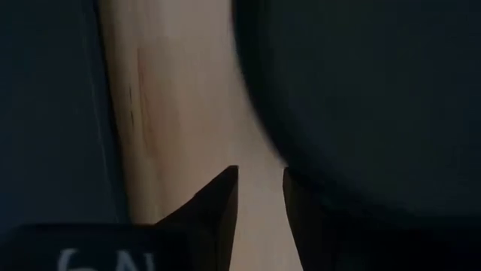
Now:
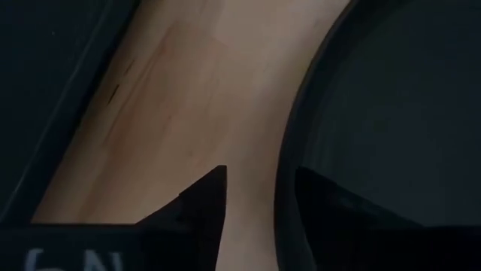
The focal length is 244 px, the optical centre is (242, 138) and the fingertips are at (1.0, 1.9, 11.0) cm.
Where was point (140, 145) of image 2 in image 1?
[169, 149]
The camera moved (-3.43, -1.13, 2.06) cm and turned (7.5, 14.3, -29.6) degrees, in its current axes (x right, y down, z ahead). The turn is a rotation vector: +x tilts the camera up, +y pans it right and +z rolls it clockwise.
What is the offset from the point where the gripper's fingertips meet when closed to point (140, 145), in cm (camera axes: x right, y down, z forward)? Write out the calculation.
Match in image 1: (169, 149)
Lens distortion: small
With the camera's turn undone = (169, 149) rotated by (-7.5, -14.3, 29.6) degrees = (94, 124)
Shift in x = 94 - 140 = -46 px
Pixels from centre = 94 - 242 = -148 px
Depth = (focal length * move right - pixels from centre * move ahead) / shift = (244 * (-3.43) - (-148) * 2.06) / (-46) = (-836.92 - (-304.88)) / (-46) = -532.04 / (-46) = 11.6 cm
Right of the camera = (x - centre x) * depth / focal length = (140 - 242) * 11.6 / 244 = -4.8 cm
Down from the camera = (y - centre y) * depth / focal length = (145 - 138) * 11.6 / 244 = 0.3 cm
From the fingertips = (right, down, depth) - fingertips = (-4.8, 0.3, 11.6) - (1.0, 1.9, 11.0) = (-5.8, -1.6, 0.6) cm
Between the fingers? no
